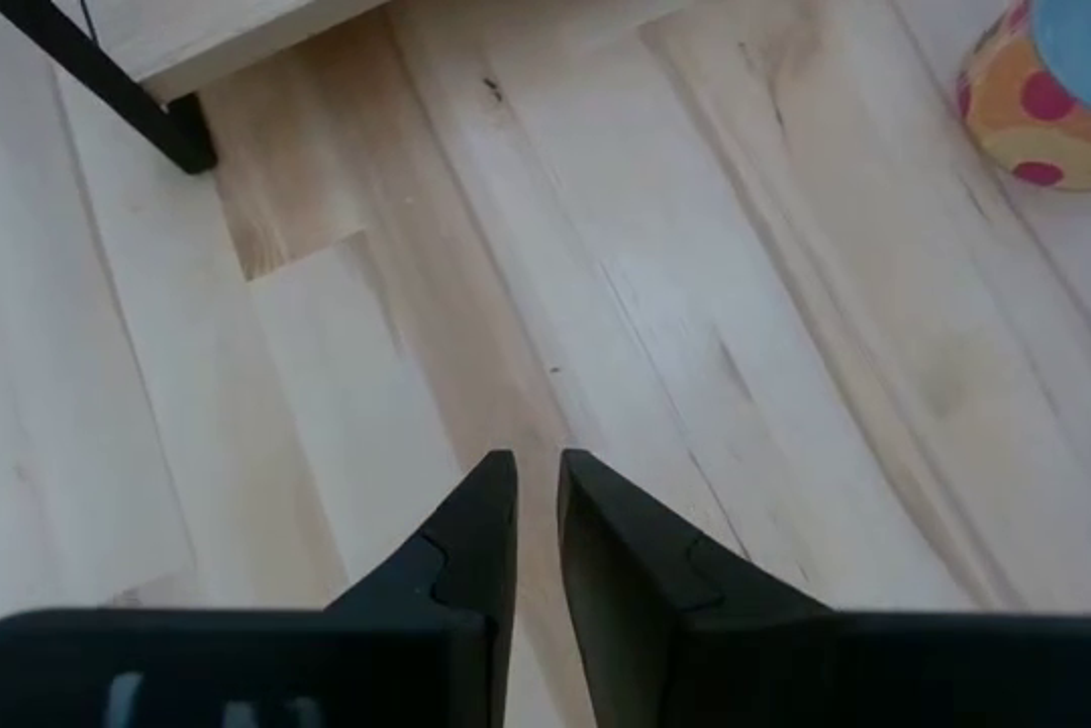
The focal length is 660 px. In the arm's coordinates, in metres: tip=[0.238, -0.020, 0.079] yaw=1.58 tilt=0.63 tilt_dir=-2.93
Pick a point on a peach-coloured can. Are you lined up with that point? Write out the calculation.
Peach-coloured can: pixel (1037, 108)
Where the gripper would land if it went straight down: (555, 504)
Error right in the picture ≈ 0.134 m
Error up in the picture ≈ 0.103 m
Picture right, in the arm's axes = (cos(yaw), sin(yaw)) = (cos(1.58), sin(1.58)) = (-0.009, 1.000)
Picture up, in the arm's axes = (-sin(yaw), cos(yaw)) = (-1.000, -0.009)
Move = error right × picture right + error up × picture up = 0.134 × (-0.009, 1.000) + 0.103 × (-1.000, -0.009) = (-0.104, 0.133) m
Target = tip + move = (0.238, -0.020) + (-0.104, 0.133) = (0.134, 0.113) m
Length of the move = √((-0.104)² + 0.133²) = 0.169 m
Lined up (within 0.02 m)? 0.169 ≥ 0.02, so no
